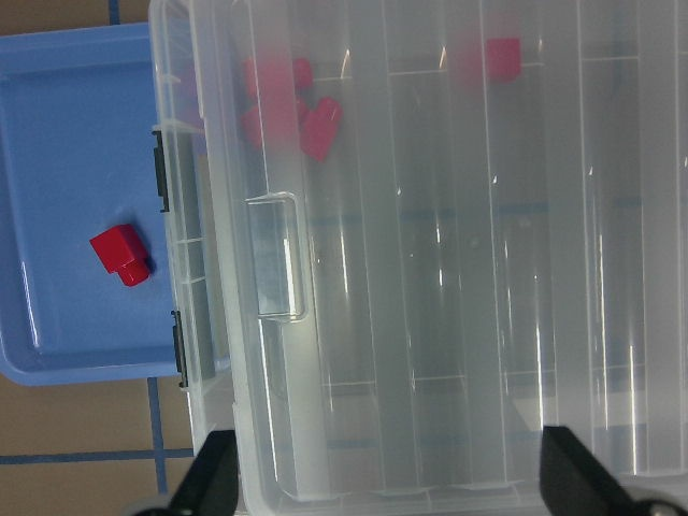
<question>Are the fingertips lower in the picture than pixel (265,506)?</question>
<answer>No.</answer>
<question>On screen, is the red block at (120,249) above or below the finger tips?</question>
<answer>The red block at (120,249) appears above the finger tips in the picture.</answer>
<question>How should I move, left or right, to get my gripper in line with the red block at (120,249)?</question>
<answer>It's left for the red block at (120,249).</answer>
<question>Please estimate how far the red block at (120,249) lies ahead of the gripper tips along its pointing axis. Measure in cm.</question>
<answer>31.5 centimetres.</answer>
